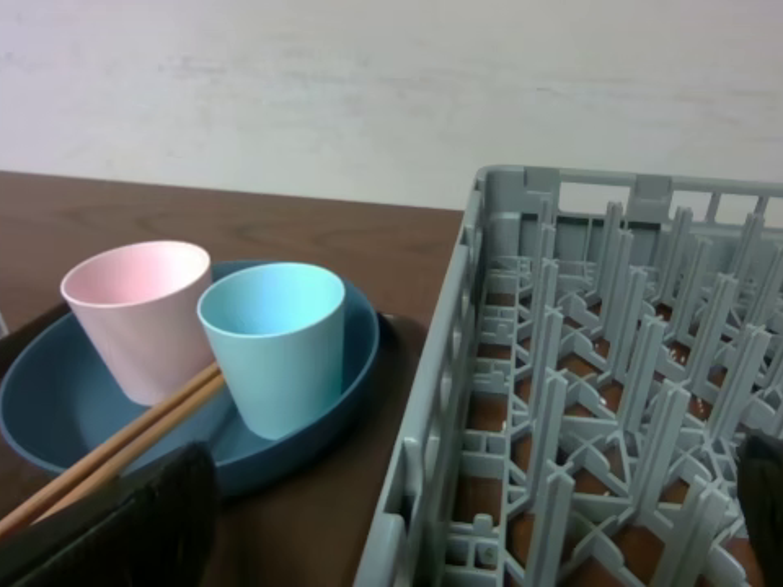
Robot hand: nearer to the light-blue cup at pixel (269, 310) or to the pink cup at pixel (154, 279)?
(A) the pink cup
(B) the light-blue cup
(B) the light-blue cup
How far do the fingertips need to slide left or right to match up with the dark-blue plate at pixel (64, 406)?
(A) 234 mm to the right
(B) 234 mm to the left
(B) 234 mm to the left
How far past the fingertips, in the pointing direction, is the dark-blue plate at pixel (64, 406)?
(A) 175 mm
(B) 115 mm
(A) 175 mm
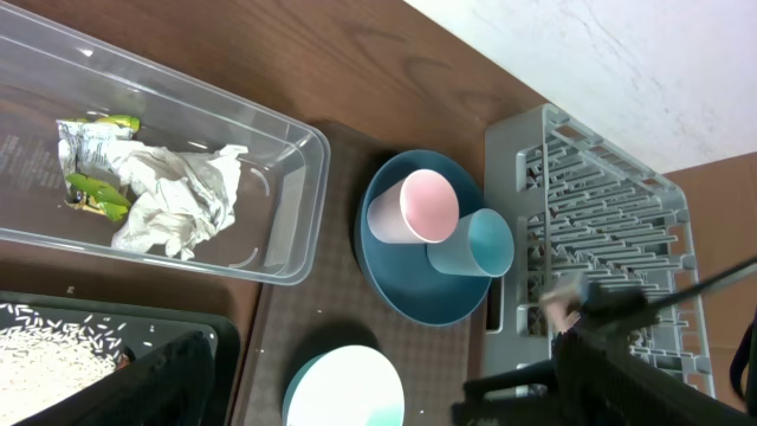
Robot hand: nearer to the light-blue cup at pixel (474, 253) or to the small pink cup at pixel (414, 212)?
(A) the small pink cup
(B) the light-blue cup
(A) the small pink cup
